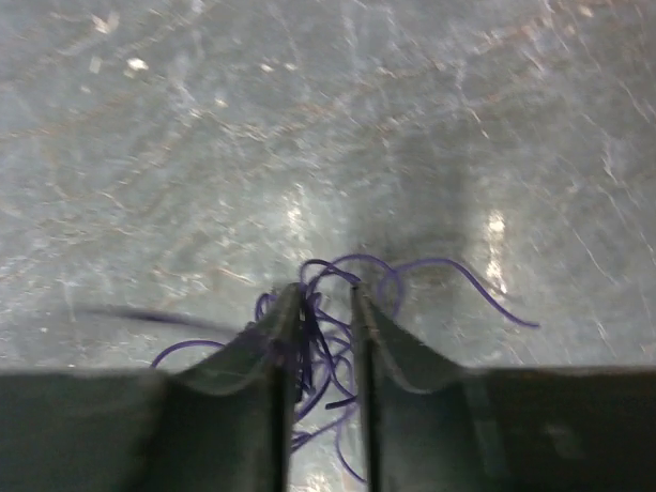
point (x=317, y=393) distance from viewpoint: 19.5 cm
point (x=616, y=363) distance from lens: 15.9 cm
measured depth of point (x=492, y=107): 15.5 cm
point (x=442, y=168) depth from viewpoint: 16.4 cm
